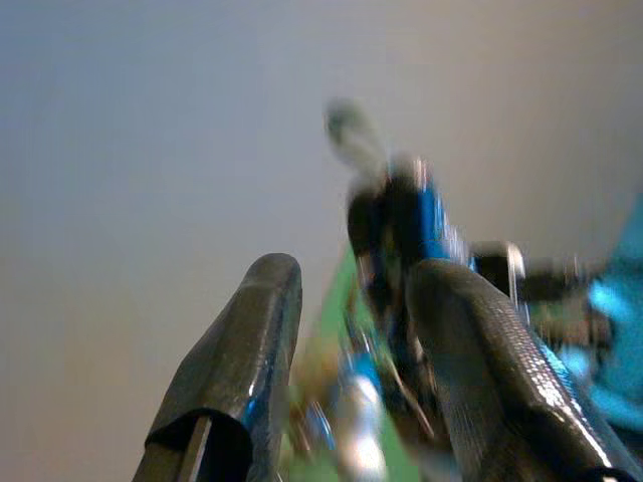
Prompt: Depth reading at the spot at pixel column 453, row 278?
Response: ~3 inches

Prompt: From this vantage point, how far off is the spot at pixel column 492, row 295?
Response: ~3 inches

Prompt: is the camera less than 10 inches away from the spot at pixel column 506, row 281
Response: Yes

